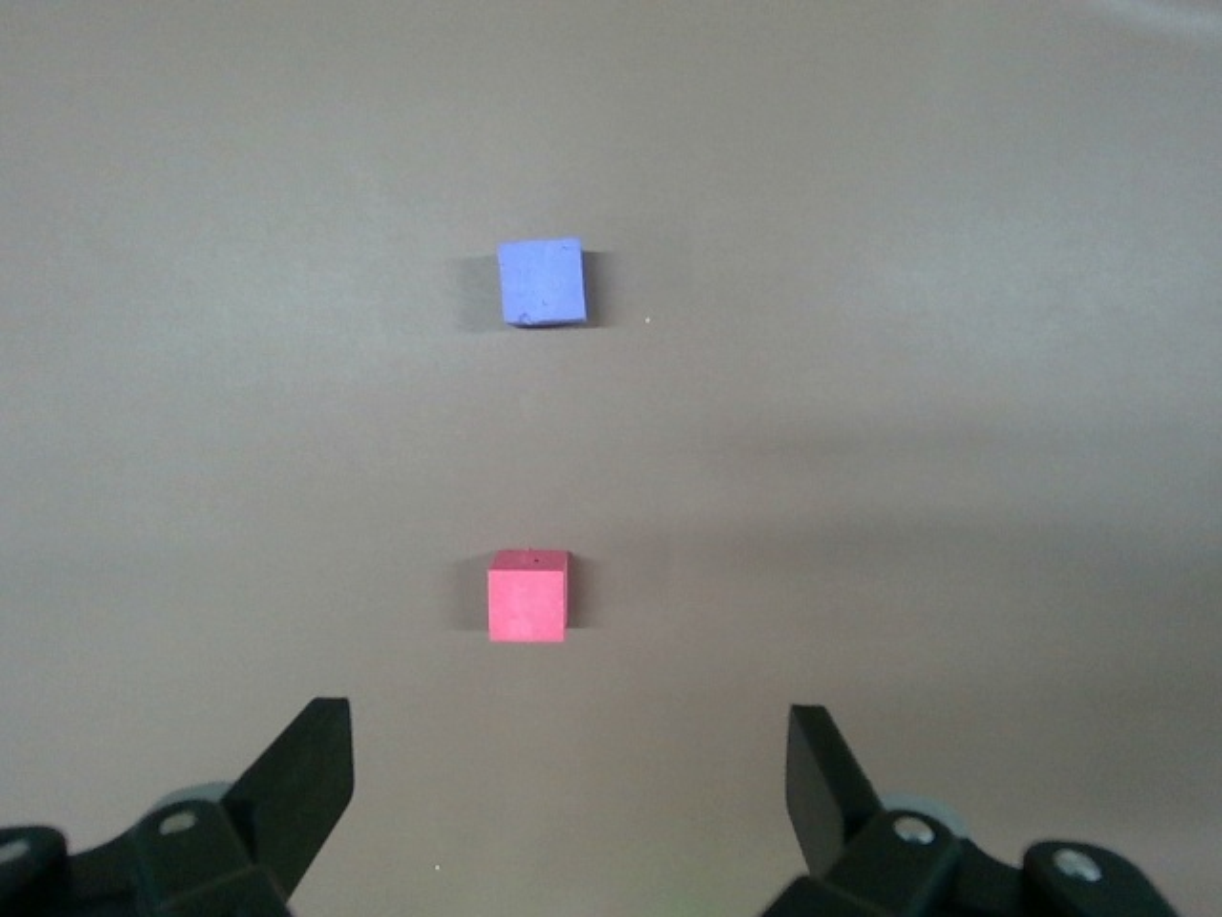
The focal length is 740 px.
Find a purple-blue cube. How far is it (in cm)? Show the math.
Location: (541, 268)
Edges: (539, 242), (545, 325)
Size in the image = sqrt((545 - 539)**2 + (325 - 242)**2) = 83 px
Actual size ~ 6.1 cm
Distance = focal length * actual size / size in the image = 740 * 6.1 / 83 = 54.4 cm
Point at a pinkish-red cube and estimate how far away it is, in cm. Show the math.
Location: (527, 581)
Edges: (528, 551), (528, 640)
Size in the image = 640 - 551 = 89 px
Actual size ~ 7.4 cm
Distance = focal length * actual size / size in the image = 740 * 7.4 / 89 = 61.5 cm
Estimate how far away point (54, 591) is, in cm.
64.0
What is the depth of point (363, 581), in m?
0.644
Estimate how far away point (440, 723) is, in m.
0.665
